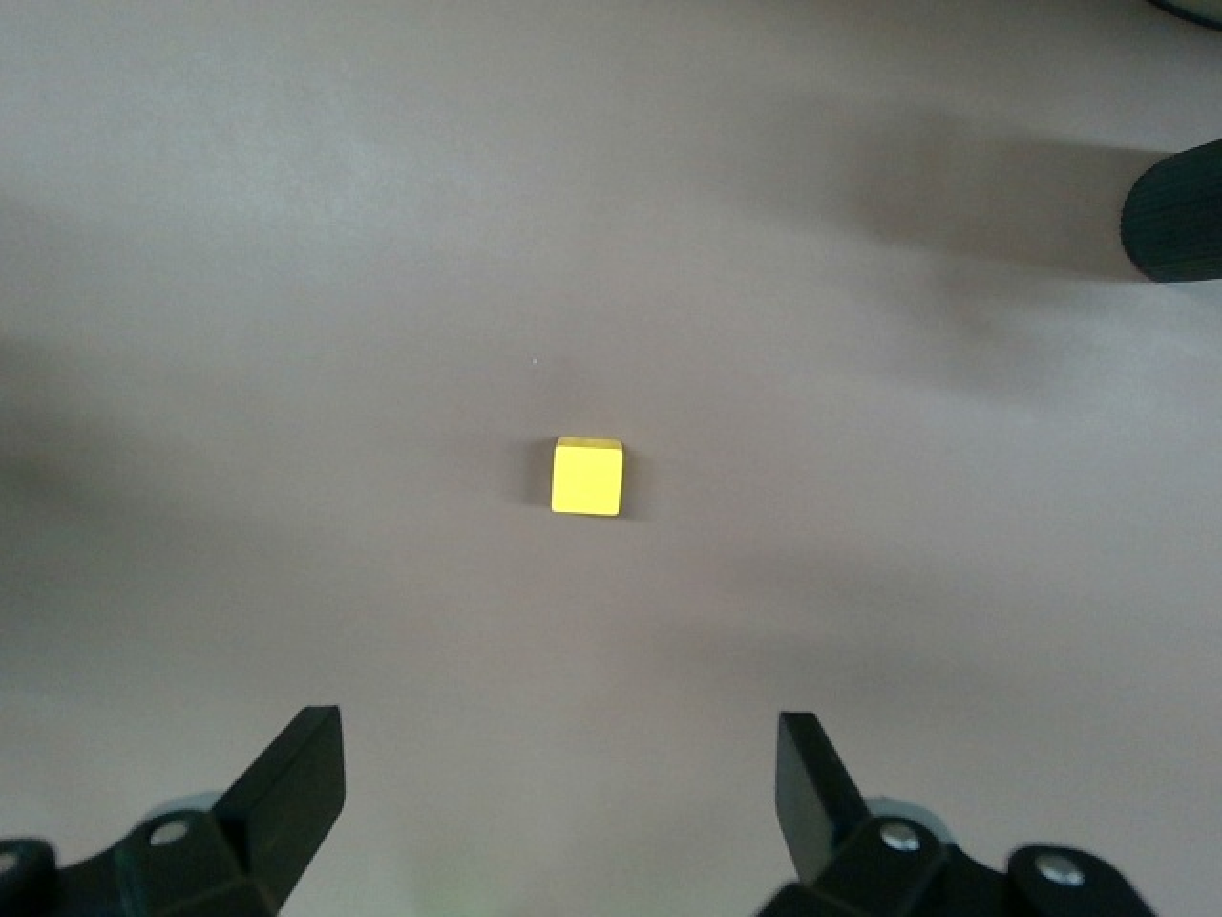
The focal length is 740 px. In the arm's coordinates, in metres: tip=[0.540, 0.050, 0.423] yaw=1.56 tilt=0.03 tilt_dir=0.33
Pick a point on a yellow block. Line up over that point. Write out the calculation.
Yellow block: at (587, 472)
Going straight down, the gripper lands at: (590, 470)
Offset right in the image: about -0.002 m
Offset up in the image: about -0.002 m
Image right, in the arm's axes = (cos(yaw), sin(yaw)) = (cos(1.56), sin(1.56)) = (0.011, 1.000)
Image up, in the arm's axes = (-sin(yaw), cos(yaw)) = (-1.000, 0.011)
Move = offset right * image right + offset up * image up = -0.002 * (0.011, 1.000) + (-0.002) * (-1.000, 0.011) = (0.002, -0.002) m
New position = tip + move = (0.540, 0.050) + (0.002, -0.002) = (0.542, 0.048) m
Length of the move = sqrt(0.002^2 + (-0.002)^2) = 0.003 m
Lined up to begin with (within 0.02 m)? 0.003 < 0.02, so yes
